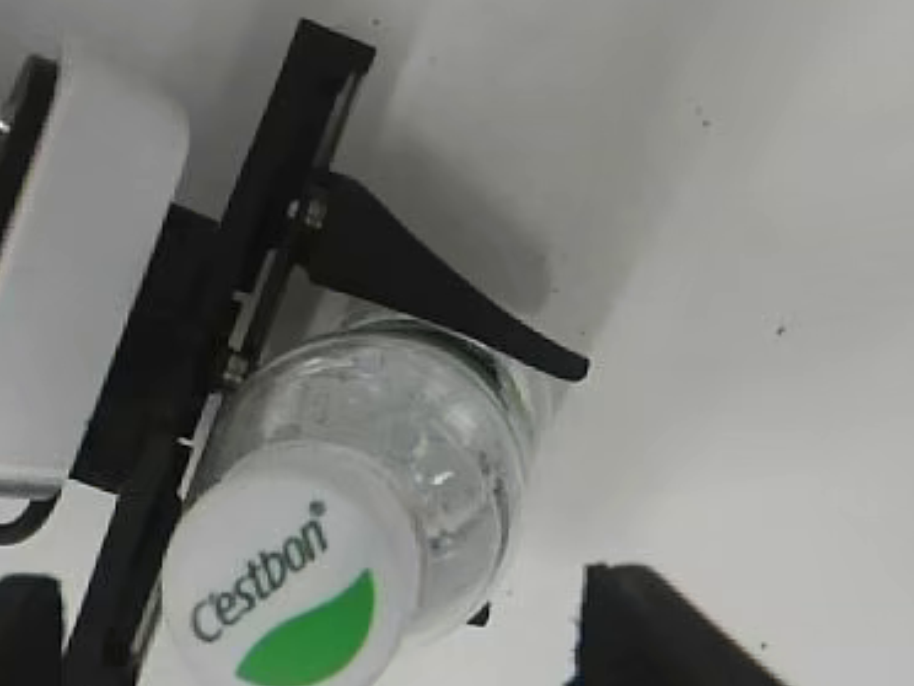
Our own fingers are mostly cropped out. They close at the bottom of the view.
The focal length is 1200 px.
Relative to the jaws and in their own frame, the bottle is 0.2in right, 0.1in up and 1.2in forward.
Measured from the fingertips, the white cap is 0.9in away.
